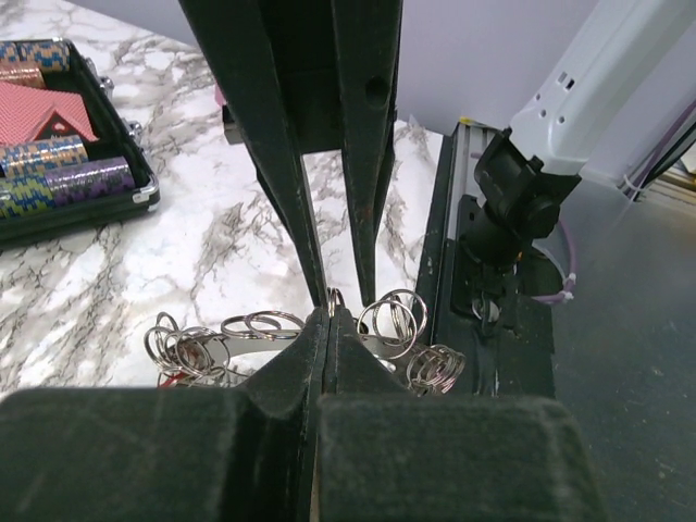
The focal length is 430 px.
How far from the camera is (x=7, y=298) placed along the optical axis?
0.334 metres

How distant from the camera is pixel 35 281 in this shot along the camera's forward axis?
13.73 inches

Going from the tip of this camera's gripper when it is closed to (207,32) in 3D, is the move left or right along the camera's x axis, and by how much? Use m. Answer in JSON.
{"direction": "left", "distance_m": 0.034}

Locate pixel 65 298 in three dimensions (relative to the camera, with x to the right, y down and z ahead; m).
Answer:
(-0.234, 0.027, 0.346)

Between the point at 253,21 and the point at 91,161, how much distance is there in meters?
0.364

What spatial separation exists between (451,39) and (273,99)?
579 millimetres

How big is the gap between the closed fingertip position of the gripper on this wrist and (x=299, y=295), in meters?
0.259

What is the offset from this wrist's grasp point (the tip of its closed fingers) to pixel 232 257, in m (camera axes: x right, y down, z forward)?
(-0.109, -0.027, 0.265)

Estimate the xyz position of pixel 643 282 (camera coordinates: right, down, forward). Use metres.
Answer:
(0.376, 0.021, 0.543)

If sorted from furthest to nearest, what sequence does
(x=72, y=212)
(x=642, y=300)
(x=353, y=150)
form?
(x=642, y=300) > (x=72, y=212) > (x=353, y=150)

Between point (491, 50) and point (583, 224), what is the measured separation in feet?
0.932

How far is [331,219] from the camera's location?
1.585ft

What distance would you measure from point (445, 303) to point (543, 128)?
0.188 meters

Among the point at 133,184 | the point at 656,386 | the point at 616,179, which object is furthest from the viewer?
the point at 616,179

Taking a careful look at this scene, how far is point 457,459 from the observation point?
0.030m

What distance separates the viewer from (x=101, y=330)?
33.6cm

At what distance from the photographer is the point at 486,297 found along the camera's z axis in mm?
449

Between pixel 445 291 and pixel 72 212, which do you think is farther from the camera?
pixel 445 291

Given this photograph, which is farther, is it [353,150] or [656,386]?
[656,386]

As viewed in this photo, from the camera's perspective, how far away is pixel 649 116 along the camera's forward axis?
614 millimetres

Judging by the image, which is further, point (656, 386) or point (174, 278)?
point (656, 386)

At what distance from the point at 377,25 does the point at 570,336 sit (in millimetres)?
424

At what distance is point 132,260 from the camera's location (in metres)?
0.384

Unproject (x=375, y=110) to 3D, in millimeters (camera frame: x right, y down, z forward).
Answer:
(8, -50, 136)

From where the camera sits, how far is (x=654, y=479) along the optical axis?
36.7 cm

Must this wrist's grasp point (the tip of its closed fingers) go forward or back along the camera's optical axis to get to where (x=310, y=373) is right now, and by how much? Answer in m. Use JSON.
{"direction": "back", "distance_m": 0.060}

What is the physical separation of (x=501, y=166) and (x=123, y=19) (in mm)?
656
